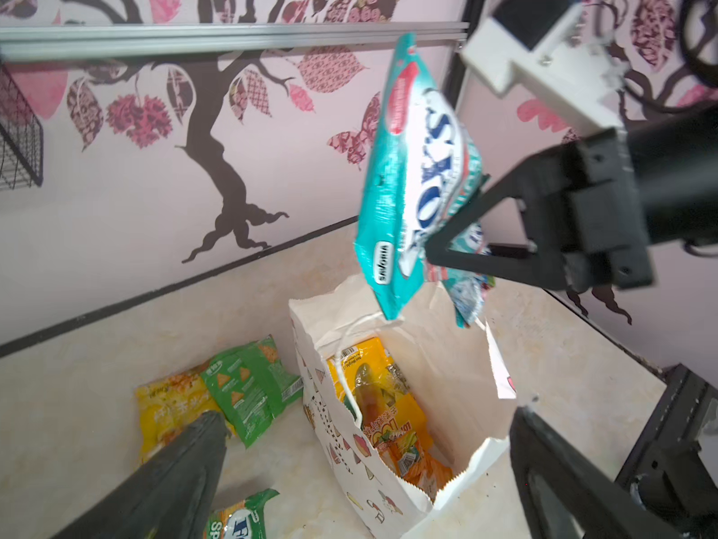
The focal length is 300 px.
What's the camera depth reading for the orange foil packet at column 417, row 467? No need to be exact. Reply in plain English. Answer: The orange foil packet at column 417, row 467 is at a depth of 16 inches.
Say the depth of the spot at pixel column 361, row 444. No need to be exact. Reply in plain English. Answer: The distance from the camera to the spot at pixel column 361, row 444 is 10 inches.
What depth would a depth sensor at the camera report for the spot at pixel column 169, row 215? No need to be exact. Reply in plain English. Answer: The camera's distance to the spot at pixel column 169, row 215 comes out to 23 inches.
Give the depth of the spot at pixel column 495, row 51 relative to the camera. No need to be exact. Reply in plain English. Answer: The distance from the camera to the spot at pixel column 495, row 51 is 6 inches.
what depth is the spot at pixel column 530, row 400 at
No need to be exact. Reply in plain English. Answer: Seen from the camera, the spot at pixel column 530, row 400 lies at a depth of 21 inches.
Let me know the depth of the spot at pixel column 353, row 334. No need to be exact. Reply in plain English. Answer: The camera depth at the spot at pixel column 353, row 334 is 19 inches.
So how far away from us is the spot at pixel column 387, row 93 in this picture? No need to be exact. Reply in plain English. Answer: The spot at pixel column 387, row 93 has a depth from the camera of 6 inches.
Is the spot at pixel column 314, row 399 at less than 30 inches from the camera? Return a boolean. Answer: true
